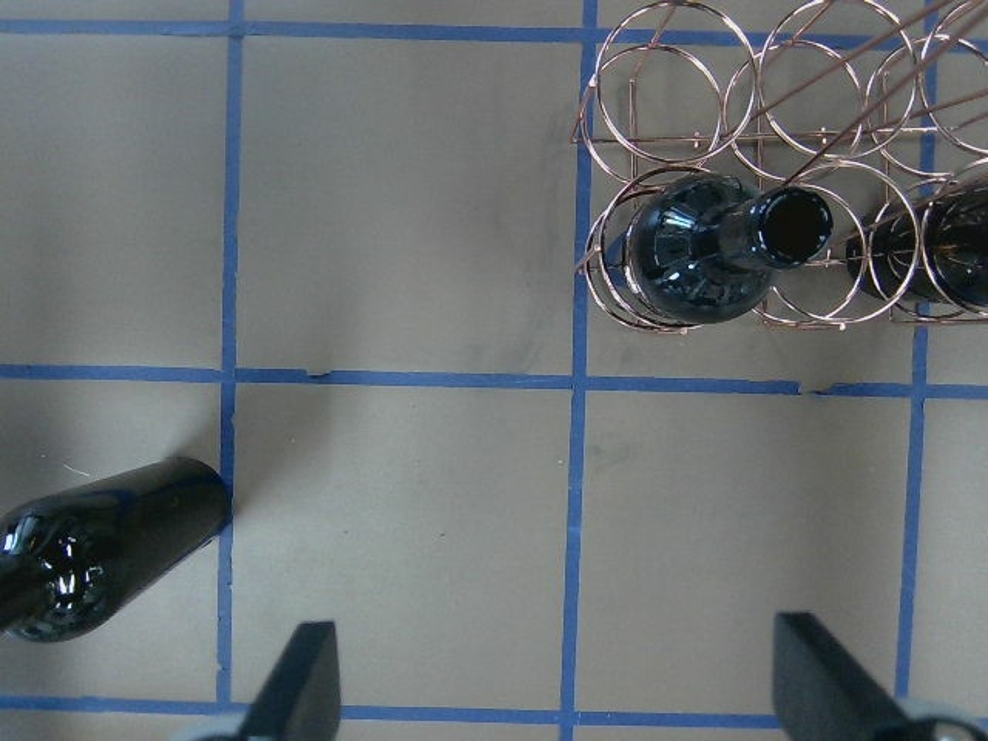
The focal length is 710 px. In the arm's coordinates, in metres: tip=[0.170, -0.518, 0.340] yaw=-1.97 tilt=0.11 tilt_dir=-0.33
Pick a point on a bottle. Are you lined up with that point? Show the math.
Bottle: pixel (81, 548)
Spot straight below the gripper: (521, 461)
Gap right in the picture ≈ -0.215 m
Gap up in the picture ≈ -0.019 m
Picture right, in the arm's axes = (cos(yaw), sin(yaw)) = (cos(-1.97), sin(-1.97)) = (-0.389, -0.921)
Picture up, in the arm's axes = (-sin(yaw), cos(yaw)) = (0.921, -0.389)
Move = gap right × picture right + gap up × picture up = -0.215 × (-0.389, -0.921) + (-0.019) × (0.921, -0.389) = (0.066, 0.205) m
Goal = tip + move = (0.170, -0.518) + (0.066, 0.205) = (0.236, -0.313) m
Distance to move = √(0.066² + 0.205²) = 0.215 m
Lined up (within 0.02 m)? 0.215 ≥ 0.02, so no
